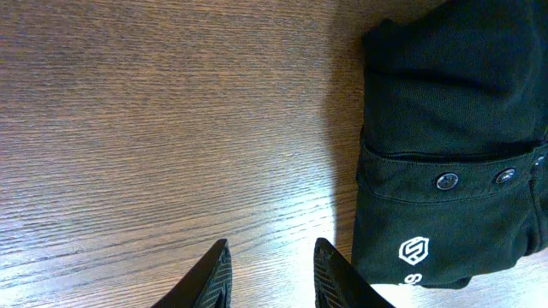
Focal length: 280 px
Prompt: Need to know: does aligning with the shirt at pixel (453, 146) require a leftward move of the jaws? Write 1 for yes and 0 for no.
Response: 0

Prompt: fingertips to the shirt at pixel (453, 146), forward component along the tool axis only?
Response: 7.7 centimetres.

